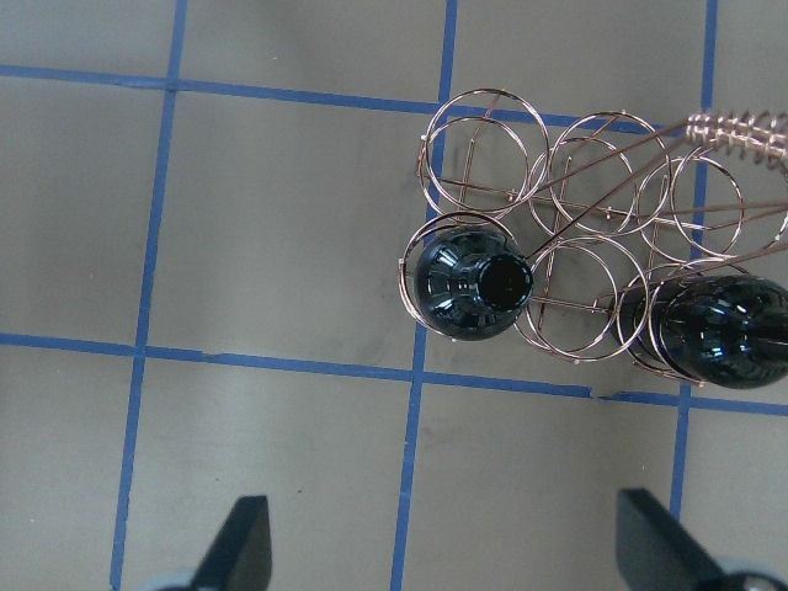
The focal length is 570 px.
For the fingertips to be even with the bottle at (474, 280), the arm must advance 9.9cm.
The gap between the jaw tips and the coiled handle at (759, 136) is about 15.6cm.
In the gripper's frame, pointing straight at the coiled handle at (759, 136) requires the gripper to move up.
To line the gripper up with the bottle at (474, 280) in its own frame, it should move 2.2cm to the right and 5.7cm up.
